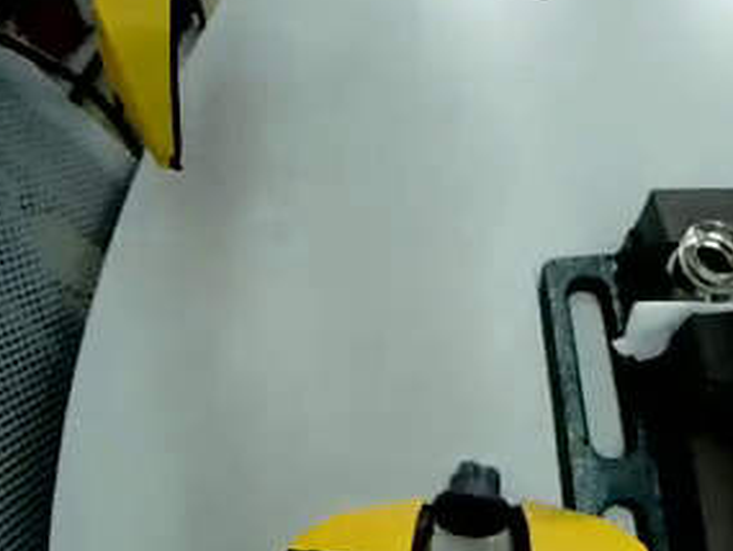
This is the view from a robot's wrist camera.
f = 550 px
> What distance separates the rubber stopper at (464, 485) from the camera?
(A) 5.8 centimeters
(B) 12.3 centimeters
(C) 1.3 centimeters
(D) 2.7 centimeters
B
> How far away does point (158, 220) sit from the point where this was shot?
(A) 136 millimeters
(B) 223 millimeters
B
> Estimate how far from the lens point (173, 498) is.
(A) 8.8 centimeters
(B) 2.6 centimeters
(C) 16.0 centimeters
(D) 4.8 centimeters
C
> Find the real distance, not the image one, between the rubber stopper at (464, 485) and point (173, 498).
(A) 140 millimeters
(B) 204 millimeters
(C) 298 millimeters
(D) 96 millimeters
D
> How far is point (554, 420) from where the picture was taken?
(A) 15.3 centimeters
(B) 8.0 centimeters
A
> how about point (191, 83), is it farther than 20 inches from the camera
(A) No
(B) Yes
A
